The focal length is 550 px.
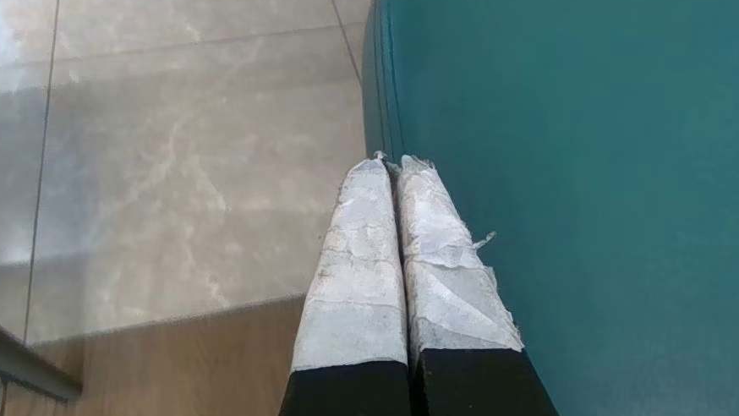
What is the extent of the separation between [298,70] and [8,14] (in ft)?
2.19

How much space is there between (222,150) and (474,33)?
2.711ft

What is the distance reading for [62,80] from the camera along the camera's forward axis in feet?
3.53

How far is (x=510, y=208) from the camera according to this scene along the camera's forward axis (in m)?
0.22

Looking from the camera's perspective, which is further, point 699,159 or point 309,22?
point 309,22

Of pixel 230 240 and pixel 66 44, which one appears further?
pixel 66 44

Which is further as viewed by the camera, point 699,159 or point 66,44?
point 66,44

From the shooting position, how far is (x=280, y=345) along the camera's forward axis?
2.644 feet

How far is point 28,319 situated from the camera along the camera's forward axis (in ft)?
2.65

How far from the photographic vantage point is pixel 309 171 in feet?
3.31

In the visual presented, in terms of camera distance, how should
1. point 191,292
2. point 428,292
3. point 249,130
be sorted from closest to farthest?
point 428,292, point 191,292, point 249,130

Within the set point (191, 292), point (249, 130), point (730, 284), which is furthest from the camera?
point (249, 130)

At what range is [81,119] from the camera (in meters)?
1.03

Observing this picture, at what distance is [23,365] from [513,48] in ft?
2.09

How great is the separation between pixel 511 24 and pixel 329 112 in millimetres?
849

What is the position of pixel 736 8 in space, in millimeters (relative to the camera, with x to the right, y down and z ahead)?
(183, -100, 280)

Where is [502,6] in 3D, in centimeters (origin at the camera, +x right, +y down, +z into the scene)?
(6.4, -9.8, 26.8)

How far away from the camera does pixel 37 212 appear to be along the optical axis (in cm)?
90.8

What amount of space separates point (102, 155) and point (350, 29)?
0.60 meters

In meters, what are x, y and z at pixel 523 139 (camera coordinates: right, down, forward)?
(0.065, -0.029, 0.235)

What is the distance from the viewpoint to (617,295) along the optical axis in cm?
20.5

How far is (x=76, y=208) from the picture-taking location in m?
0.92

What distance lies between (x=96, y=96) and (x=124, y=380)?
0.58 metres
